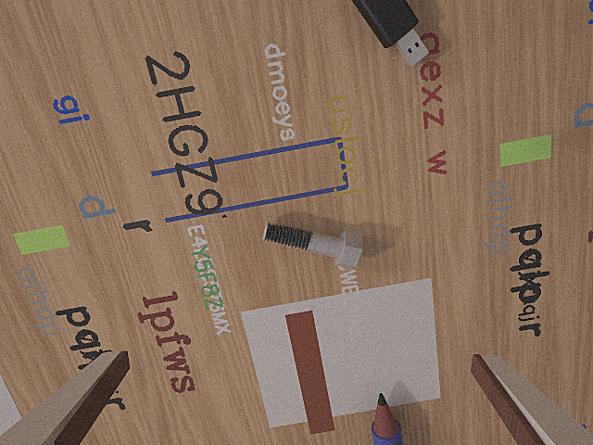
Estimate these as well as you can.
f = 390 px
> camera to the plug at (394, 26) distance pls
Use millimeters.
155 millimeters
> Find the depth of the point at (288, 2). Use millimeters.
160 millimeters
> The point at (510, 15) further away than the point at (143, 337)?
no
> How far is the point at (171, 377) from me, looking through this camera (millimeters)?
212 millimeters
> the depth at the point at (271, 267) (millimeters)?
195 millimeters
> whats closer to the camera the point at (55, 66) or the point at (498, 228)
the point at (55, 66)
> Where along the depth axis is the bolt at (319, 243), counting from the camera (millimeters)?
179 millimeters
